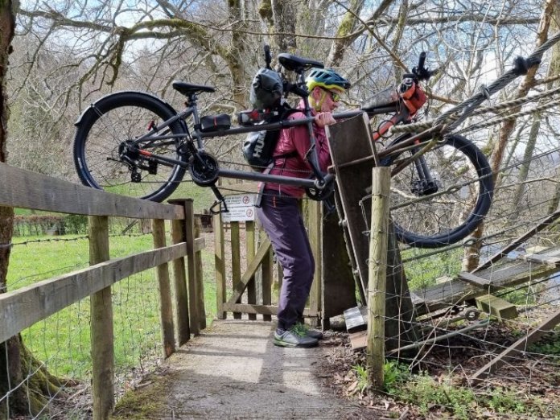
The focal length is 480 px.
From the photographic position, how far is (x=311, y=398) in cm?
315

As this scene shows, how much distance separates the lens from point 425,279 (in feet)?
27.1

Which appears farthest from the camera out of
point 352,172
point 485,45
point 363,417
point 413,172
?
point 485,45

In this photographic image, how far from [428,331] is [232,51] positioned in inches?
287

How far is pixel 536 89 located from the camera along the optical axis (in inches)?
300

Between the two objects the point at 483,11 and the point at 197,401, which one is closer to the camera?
the point at 197,401

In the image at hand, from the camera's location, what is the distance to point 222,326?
5.34 m

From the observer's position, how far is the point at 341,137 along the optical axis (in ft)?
12.0

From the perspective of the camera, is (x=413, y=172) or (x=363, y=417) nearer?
(x=363, y=417)

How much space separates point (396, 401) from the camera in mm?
3096

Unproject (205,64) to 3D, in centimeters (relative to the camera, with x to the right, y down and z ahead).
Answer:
(-172, -336, 1121)

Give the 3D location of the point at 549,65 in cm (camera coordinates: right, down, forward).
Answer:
(404, -217, 711)

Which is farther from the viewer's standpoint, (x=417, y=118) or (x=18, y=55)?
(x=18, y=55)

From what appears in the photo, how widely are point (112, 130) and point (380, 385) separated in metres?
2.87

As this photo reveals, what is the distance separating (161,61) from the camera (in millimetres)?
9623

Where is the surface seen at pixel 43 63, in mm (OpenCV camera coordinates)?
(-4831, -3008, 10043)

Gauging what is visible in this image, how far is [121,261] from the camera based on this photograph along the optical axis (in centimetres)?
301

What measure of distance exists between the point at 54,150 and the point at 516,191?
854cm

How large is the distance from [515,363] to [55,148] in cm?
858

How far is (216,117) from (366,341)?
84.6 inches

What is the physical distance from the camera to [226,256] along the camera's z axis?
1522 centimetres

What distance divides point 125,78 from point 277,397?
9.34 meters

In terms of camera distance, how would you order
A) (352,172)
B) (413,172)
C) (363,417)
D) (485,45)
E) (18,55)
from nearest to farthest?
(363,417)
(352,172)
(413,172)
(485,45)
(18,55)
